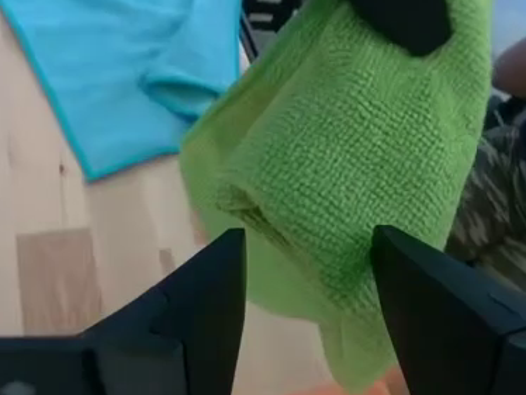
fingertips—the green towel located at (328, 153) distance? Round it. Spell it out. one inch
